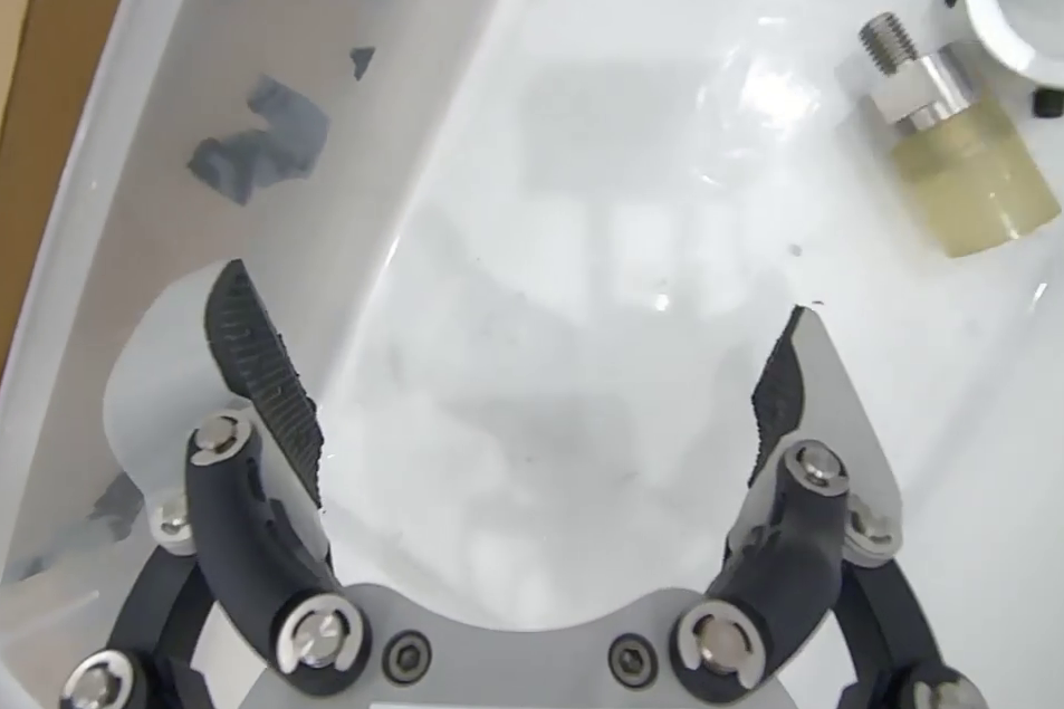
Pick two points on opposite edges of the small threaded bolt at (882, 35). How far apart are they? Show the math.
Actual size ~ 1.4 cm
Endpoints: (872, 18), (901, 64)
Apparent size = sqrt((901 - 872)**2 + (64 - 18)**2) = 54 px
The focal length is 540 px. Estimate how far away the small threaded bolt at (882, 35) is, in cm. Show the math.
Distance = focal length * actual size / apparent size = 540 * 1.4 / 54 = 14.0 cm
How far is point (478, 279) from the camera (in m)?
0.173
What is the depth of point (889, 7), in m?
0.139
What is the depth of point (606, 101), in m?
0.160
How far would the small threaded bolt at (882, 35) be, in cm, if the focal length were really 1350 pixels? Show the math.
Distance = focal length * actual size / apparent size = 1350 * 1.4 / 54 = 35.0 cm
